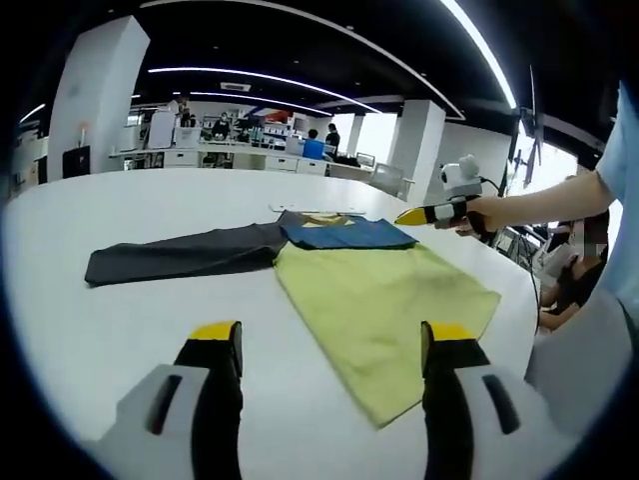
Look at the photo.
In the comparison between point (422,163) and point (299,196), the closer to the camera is point (299,196).
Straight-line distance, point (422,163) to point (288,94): 4.312 metres.
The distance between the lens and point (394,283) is 0.307 metres.
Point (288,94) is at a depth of 5.132 metres.
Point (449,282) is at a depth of 0.341 metres.
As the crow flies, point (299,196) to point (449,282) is 0.503 metres.
